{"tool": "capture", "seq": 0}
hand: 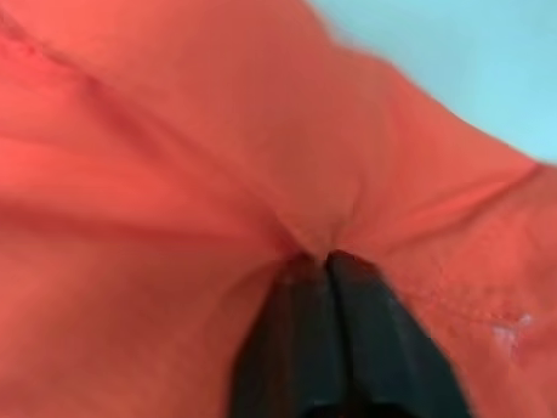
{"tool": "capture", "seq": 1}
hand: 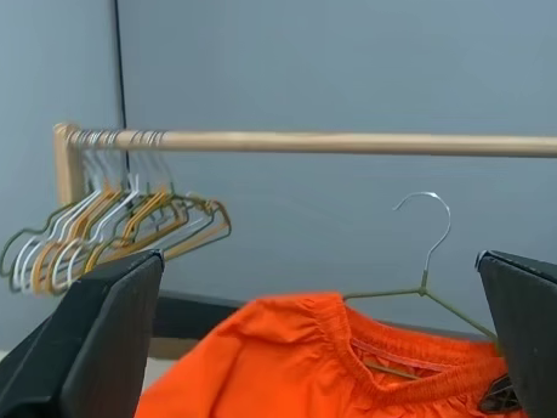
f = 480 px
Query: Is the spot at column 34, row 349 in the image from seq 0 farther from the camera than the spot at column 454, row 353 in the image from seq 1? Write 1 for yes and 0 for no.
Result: 0
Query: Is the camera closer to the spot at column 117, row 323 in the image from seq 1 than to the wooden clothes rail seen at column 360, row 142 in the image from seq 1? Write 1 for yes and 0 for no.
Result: 1
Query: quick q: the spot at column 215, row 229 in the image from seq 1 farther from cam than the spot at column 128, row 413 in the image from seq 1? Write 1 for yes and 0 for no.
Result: 1
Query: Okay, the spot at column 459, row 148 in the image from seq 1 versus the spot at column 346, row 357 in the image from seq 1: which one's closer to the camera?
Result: the spot at column 346, row 357 in the image from seq 1
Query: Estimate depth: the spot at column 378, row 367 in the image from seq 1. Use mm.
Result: 369 mm
